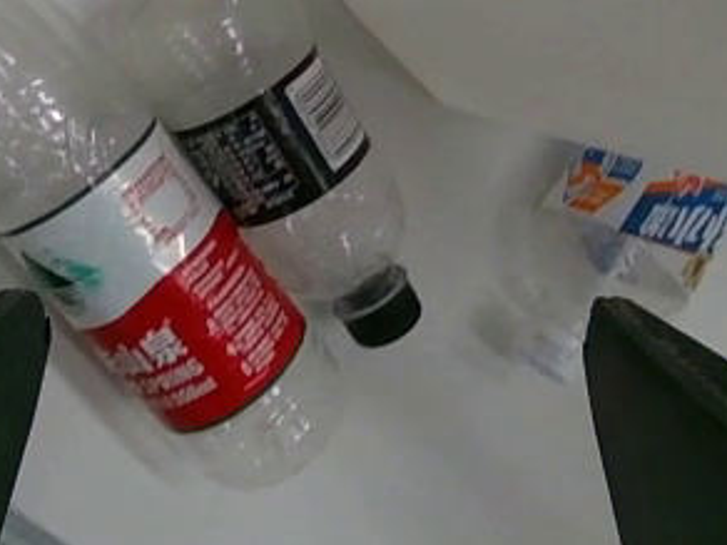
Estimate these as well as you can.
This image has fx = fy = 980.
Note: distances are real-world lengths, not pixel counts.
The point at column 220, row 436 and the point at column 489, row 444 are 0.17 metres apart.
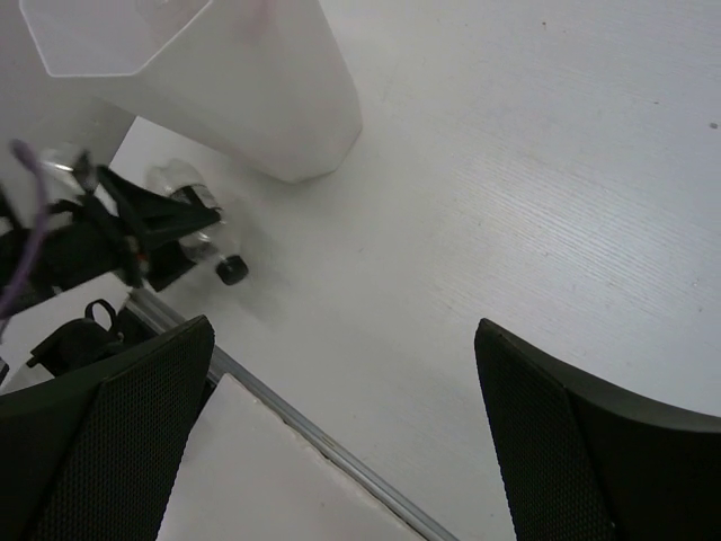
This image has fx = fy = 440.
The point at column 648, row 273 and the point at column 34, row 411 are 0.48 metres apart.
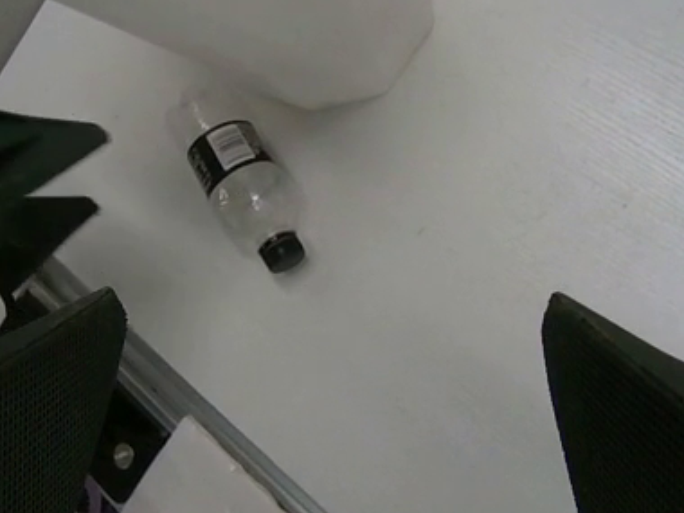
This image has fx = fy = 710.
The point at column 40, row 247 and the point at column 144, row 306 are 0.15 metres apart.
